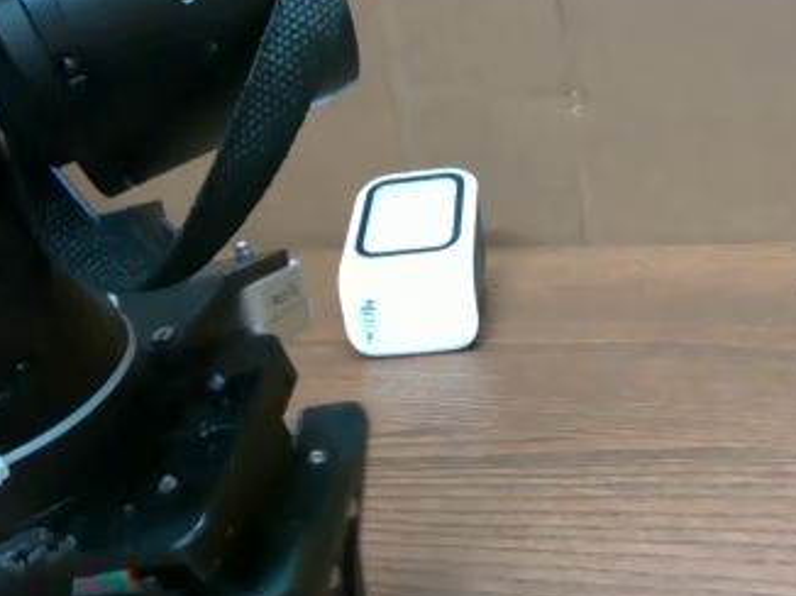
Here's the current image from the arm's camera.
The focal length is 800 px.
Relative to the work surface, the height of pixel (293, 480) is 13.8 cm.
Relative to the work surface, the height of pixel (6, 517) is 16.0 cm.
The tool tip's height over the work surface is 18.6 cm.
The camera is 25.7 cm above the work surface.
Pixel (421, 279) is 5.3 cm above the work surface.
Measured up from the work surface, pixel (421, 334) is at 1.6 cm.
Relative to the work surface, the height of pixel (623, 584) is 0.0 cm.
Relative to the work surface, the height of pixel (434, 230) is 7.0 cm.
